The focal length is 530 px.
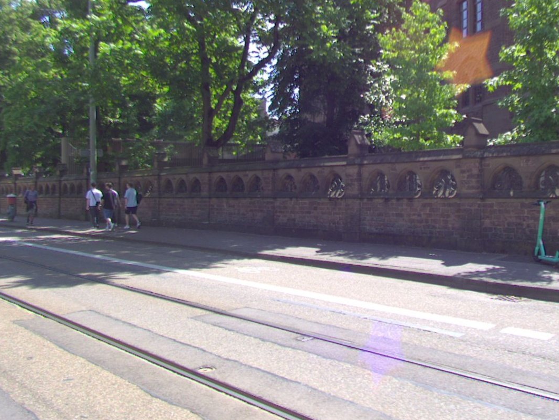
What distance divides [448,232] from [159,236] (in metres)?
10.8

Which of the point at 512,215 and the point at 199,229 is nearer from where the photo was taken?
the point at 512,215

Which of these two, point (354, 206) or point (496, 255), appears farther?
point (354, 206)

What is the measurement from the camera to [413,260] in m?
10.4

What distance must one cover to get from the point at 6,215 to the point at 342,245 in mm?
29864

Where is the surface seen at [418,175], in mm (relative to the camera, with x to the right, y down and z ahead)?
(3315, -796, 12121)

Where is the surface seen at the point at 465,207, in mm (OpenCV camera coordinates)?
(4059, -46, 11039)

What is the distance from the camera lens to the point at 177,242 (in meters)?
16.7

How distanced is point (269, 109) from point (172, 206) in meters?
7.40

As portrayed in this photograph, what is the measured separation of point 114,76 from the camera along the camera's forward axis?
1932 centimetres

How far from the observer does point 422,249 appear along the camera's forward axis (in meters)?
11.6

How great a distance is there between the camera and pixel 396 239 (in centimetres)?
1257

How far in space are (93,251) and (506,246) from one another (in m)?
11.3

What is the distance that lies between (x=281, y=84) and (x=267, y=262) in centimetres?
1422

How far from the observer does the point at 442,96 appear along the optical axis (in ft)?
43.9

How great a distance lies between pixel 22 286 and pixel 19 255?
587 cm

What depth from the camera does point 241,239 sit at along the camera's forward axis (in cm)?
1642

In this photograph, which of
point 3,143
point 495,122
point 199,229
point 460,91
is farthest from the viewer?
point 3,143

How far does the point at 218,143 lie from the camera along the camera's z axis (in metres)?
22.3

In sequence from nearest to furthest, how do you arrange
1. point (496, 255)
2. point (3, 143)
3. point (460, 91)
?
point (496, 255)
point (460, 91)
point (3, 143)

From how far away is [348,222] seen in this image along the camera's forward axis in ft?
44.9

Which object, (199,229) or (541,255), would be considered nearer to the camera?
(541,255)

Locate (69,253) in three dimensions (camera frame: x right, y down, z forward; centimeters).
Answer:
(-550, 111, 1520)
